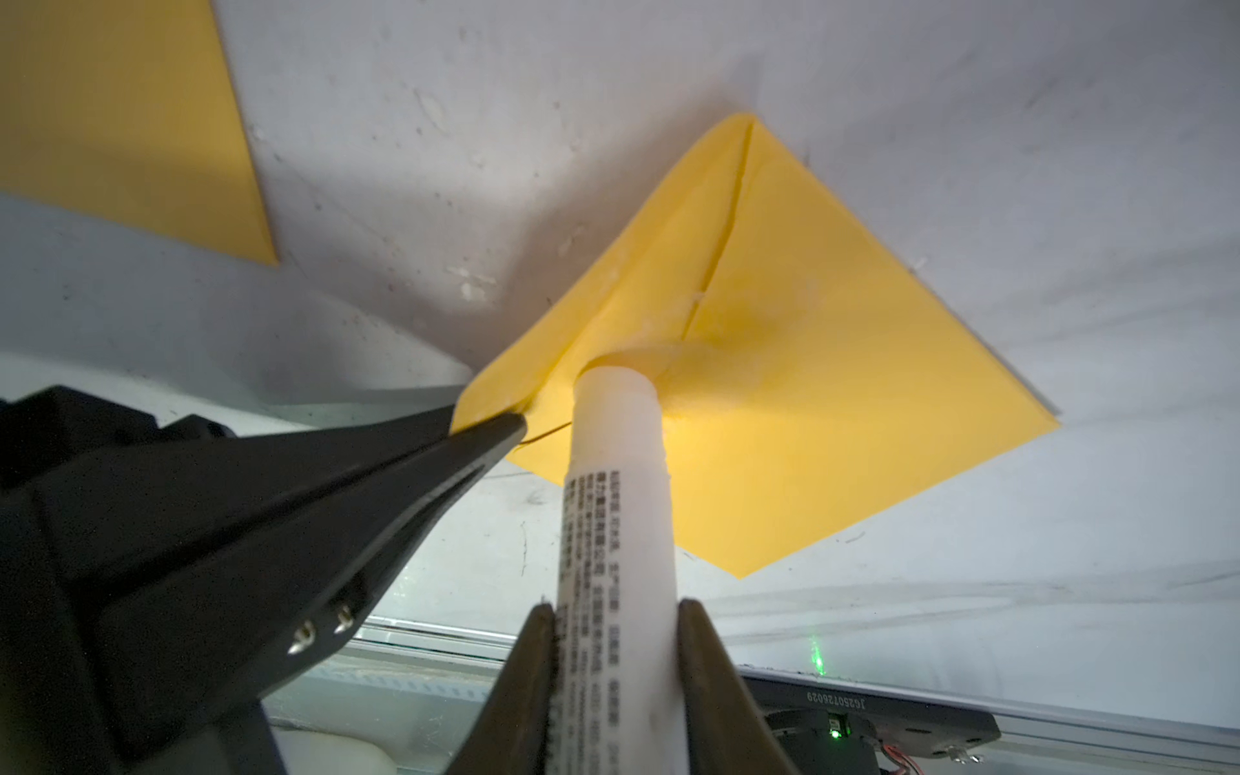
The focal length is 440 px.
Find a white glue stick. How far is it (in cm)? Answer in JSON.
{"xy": [617, 695], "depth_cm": 6.9}
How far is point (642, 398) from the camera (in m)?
0.11
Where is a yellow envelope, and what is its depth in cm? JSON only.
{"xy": [833, 394], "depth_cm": 11.2}
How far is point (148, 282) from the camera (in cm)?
11.0
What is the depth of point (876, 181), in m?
0.08
